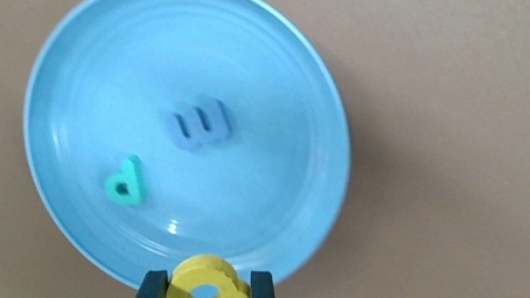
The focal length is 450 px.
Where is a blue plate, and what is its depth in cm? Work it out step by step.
Pixel: (187, 134)
Edge pixels: (24, 135), (345, 122)
Apparent span = sqrt((345 - 24)^2 + (135 - 122)^2) = 321 px
Physical span ≈ 19.4 cm
Distance = focal length * physical span / apparent span = 450 * 19.4 / 321 = 27.2 cm
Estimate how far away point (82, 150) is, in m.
0.29
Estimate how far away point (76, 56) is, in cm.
27.3
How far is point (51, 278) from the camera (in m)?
0.34
